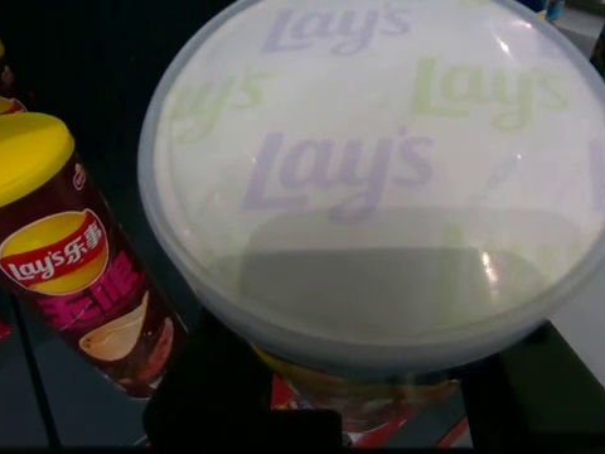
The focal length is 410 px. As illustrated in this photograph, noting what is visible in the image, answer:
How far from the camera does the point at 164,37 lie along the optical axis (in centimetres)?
44.1

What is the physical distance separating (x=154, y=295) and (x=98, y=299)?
0.044 meters

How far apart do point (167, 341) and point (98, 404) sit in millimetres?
89

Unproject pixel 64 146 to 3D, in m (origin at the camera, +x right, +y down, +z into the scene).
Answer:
(-0.108, -0.037, 0.195)

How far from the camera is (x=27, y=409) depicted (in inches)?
12.97

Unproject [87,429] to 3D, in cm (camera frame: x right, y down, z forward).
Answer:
(-15.9, 15.0, 31.1)

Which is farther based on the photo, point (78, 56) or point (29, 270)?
point (78, 56)

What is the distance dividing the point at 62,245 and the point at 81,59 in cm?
29.4

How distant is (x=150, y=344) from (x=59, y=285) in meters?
0.084

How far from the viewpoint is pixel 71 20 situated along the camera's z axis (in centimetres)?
39.6

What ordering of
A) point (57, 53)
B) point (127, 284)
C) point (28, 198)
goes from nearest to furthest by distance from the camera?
1. point (28, 198)
2. point (127, 284)
3. point (57, 53)

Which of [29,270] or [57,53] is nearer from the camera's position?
[29,270]

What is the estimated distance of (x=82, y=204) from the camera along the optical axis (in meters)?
0.205

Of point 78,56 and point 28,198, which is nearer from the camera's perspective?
point 28,198

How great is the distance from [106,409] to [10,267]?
0.170 m

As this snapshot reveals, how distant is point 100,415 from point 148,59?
34.5cm

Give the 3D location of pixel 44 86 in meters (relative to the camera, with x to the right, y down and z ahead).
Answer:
(-0.248, -0.136, 0.414)

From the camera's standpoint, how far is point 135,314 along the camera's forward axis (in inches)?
10.09

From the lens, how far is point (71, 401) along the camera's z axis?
12.91 inches

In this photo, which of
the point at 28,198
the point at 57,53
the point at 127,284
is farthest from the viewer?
the point at 57,53

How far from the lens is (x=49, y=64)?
406 mm

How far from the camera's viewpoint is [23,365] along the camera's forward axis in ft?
1.171

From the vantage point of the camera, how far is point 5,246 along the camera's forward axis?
191 mm
